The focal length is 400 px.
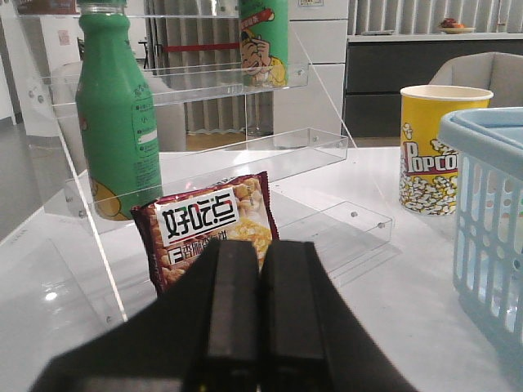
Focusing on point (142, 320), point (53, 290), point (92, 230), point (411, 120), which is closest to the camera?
point (142, 320)

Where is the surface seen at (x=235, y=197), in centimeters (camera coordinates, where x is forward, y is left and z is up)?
(39.1, 2.6, -1.9)

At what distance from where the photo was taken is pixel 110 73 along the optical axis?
339 mm

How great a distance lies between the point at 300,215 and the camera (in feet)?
2.008

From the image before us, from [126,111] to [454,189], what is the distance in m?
0.465

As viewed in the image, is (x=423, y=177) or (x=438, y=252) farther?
(x=423, y=177)

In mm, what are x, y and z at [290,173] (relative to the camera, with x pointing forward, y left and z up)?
(492, -35, 5)

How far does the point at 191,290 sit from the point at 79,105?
0.313m

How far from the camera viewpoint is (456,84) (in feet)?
5.365

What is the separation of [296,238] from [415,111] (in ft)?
0.785

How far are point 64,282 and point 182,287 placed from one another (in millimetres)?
438

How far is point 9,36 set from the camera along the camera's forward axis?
1.426ft

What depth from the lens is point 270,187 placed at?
0.721 meters

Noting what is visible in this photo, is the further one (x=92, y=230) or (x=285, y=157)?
(x=285, y=157)

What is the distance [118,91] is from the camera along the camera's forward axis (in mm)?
340

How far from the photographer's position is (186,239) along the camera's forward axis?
0.357 m

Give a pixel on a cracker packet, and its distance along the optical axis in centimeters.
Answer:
(211,233), 37.2 centimeters

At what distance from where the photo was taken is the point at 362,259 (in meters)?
0.494
